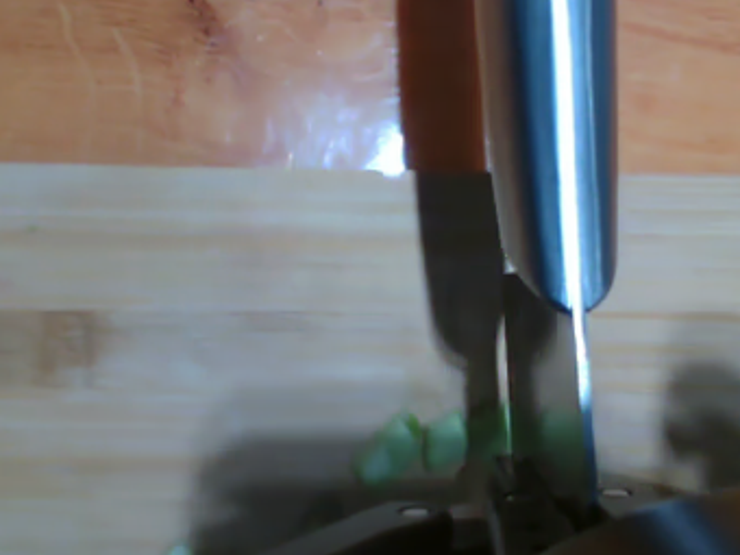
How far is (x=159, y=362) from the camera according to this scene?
0.24m

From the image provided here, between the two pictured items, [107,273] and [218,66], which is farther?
[218,66]

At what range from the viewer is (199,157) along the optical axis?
10.32 inches

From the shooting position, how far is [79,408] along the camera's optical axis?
0.792ft

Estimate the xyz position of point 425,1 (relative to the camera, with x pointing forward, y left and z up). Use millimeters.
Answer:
(266, -15, 75)

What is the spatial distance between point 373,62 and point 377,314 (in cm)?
7.1

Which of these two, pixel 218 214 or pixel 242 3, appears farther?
pixel 242 3

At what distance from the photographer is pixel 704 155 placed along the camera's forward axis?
26.8cm

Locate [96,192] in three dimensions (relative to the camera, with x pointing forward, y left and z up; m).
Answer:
(0.243, 0.068, 0.021)

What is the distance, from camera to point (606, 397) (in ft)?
0.81

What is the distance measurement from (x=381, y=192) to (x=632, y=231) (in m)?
0.06

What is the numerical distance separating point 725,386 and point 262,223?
12.3 centimetres

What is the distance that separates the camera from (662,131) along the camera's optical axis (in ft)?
0.88

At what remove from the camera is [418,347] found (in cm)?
24.5

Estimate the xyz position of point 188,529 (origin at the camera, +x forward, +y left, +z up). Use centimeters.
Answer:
(24.2, 4.4, -6.2)

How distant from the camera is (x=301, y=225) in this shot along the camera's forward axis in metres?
0.24

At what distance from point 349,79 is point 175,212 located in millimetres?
61

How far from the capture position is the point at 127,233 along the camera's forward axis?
0.24 m

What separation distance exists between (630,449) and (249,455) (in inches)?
3.72

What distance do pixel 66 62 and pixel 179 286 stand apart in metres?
0.07

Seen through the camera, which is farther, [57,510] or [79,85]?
[79,85]
